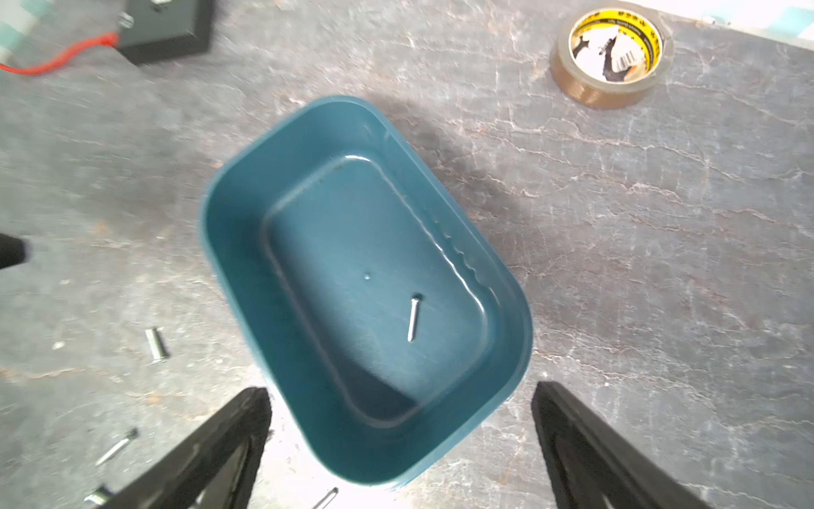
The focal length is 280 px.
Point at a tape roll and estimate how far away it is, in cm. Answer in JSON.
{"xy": [611, 55], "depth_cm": 27.3}
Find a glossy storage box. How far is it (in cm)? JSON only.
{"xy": [335, 227], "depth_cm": 27.5}
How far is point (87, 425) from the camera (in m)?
0.257
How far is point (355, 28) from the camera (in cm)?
33.4
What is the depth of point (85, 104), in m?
0.350
